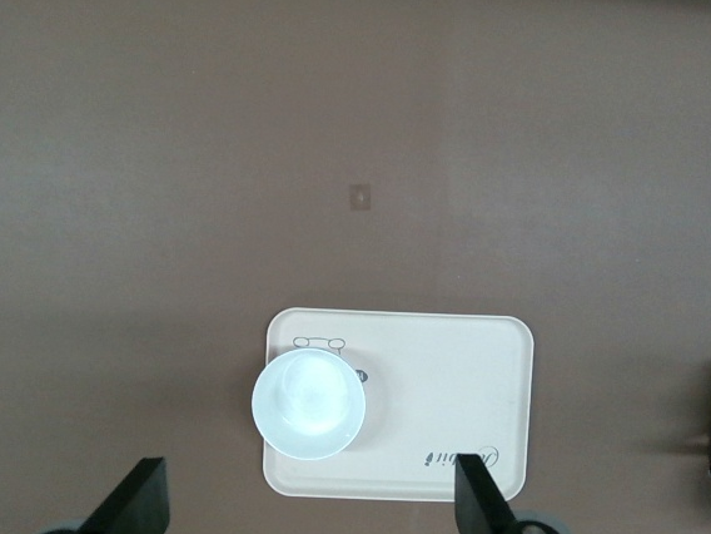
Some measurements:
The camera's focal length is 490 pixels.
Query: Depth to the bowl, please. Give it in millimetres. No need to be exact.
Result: 544
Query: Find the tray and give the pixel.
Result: (x=441, y=389)
